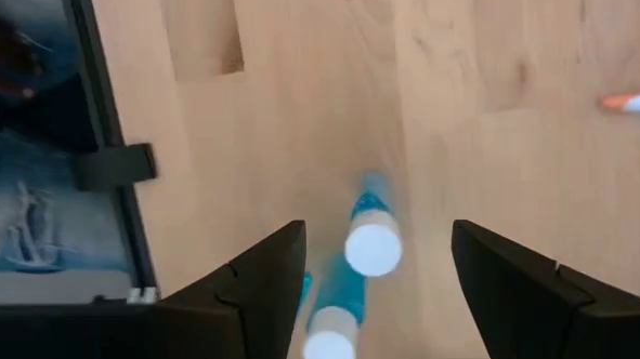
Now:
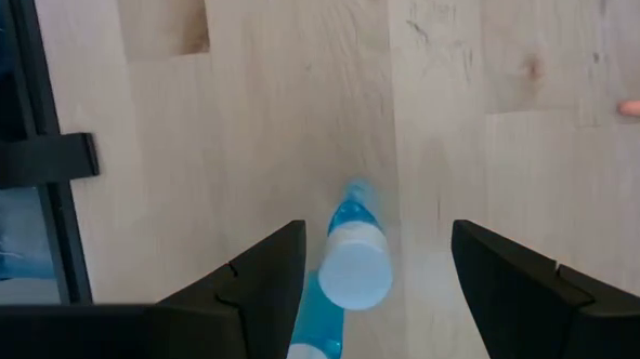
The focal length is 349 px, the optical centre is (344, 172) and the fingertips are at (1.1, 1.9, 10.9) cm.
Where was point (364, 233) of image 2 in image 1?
[379, 219]
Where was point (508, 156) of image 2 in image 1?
[502, 149]
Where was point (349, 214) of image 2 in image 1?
[366, 204]
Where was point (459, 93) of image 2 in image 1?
[458, 96]
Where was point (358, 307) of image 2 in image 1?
[378, 275]
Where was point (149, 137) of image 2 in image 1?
[198, 144]
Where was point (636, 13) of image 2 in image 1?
[612, 19]
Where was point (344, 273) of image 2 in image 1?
[365, 250]
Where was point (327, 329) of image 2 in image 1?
[351, 293]
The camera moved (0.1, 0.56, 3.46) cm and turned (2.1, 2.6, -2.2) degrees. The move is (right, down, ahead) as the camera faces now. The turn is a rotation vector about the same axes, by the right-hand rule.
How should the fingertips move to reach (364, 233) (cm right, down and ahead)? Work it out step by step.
Same point in image 1: (379, 219)
Lens distortion: small
With the camera's turn undone = (379, 219) rotated by (-2.1, -2.6, 2.2) degrees = (361, 233)
Parallax in x = 361 − 364 = -3 px, too small to triangulate
Estimated depth ≈ 11.7 cm
Right of the camera = (x − centre x) × depth ÷ focal length = (364 − 344) × 11.7 ÷ 349 = 0.7 cm
Down from the camera = (y − centre y) × depth ÷ focal length = (233 − 172) × 11.7 ÷ 349 = 2.0 cm
Offset = (right, down, depth) − fingertips = (0.7, 2.0, 11.7) − (1.1, 1.9, 10.9) = (-0.4, 0.1, 0.8) cm
Is that point where the fingertips would close? maybe
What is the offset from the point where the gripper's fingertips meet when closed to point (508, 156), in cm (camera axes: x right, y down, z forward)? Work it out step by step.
Same point in image 1: (502, 149)
Lens distortion: small
With the camera's turn undone = (502, 149) rotated by (-2.1, -2.6, 2.2) degrees = (484, 168)
Parallax in x = 484 − 508 = -24 px
Pixels from centre = 484 − 344 = 140 px
Depth = (focal length × move right − pixels from centre × move ahead) ÷ parallax = (349 × 0.1 − 140 × 3.46) ÷ (-24) = (34.9 − 484.4) ÷ (-24) = -449.5 ÷ (-24) = 18.7 cm
Right of the camera = (x − centre x) × depth ÷ focal length = (508 − 344) × 18.7 ÷ 349 = 8.8 cm
Down from the camera = (y − centre y) × depth ÷ focal length = (156 − 172) × 18.7 ÷ 349 = -0.9 cm
Offset = (right, down, depth) − fingertips = (8.8, -0.9, 18.7) − (1.1, 1.9, 10.9) = (7.7, -2.8, 7.8) cm
Is that point where the fingertips would close? no
